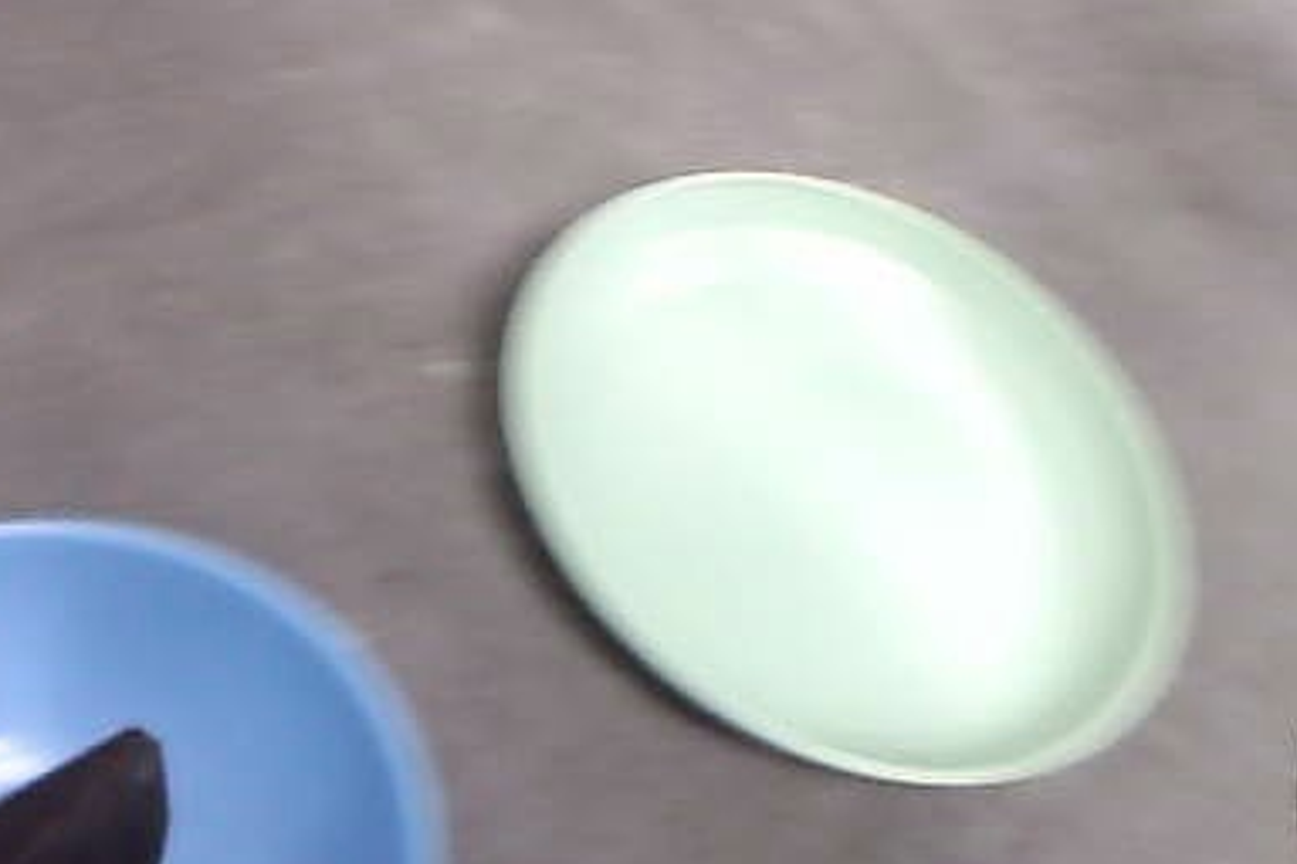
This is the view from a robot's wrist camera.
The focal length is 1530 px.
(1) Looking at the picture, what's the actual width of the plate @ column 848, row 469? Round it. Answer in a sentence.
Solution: The real width of the plate @ column 848, row 469 is roughly 21 centimeters.
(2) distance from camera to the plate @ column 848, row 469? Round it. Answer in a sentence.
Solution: Relative to the camera, the plate @ column 848, row 469 sits at a depth of 46 centimeters.
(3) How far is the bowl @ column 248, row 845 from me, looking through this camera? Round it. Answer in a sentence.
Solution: Looking through the camera, the bowl @ column 248, row 845 is about 32 centimeters away.
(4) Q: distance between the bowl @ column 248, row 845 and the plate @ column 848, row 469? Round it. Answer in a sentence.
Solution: The distance separating the bowl @ column 248, row 845 and the plate @ column 848, row 469 is roughly 21 centimeters.
